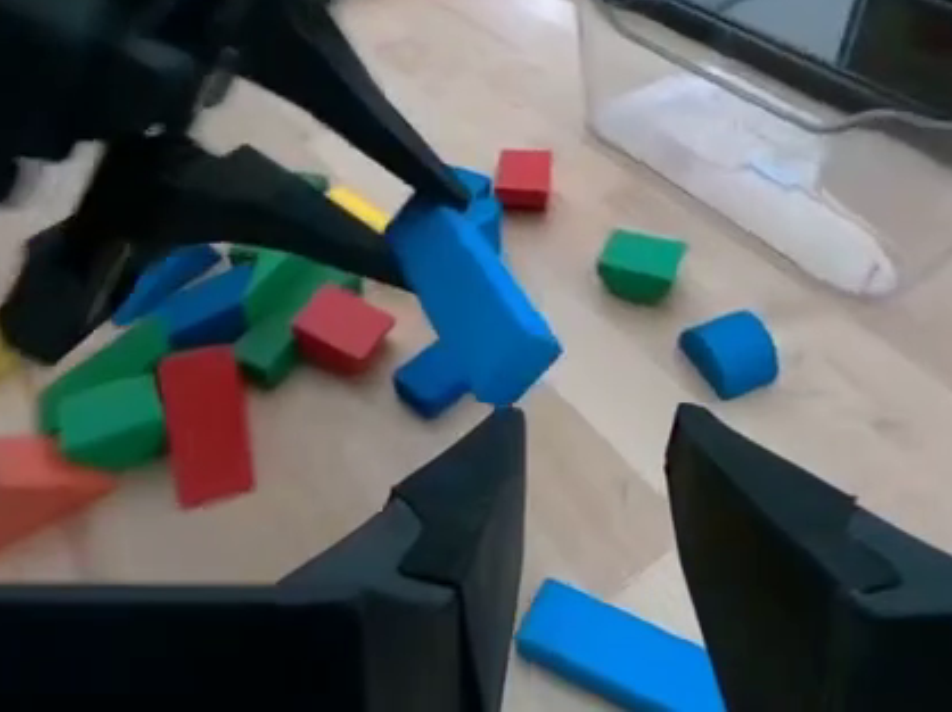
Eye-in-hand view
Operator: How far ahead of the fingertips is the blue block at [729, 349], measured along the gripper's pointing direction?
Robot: 20.1 centimeters.
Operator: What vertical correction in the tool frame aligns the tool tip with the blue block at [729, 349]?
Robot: Down 7.6 centimeters.
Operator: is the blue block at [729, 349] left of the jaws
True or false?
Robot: False.
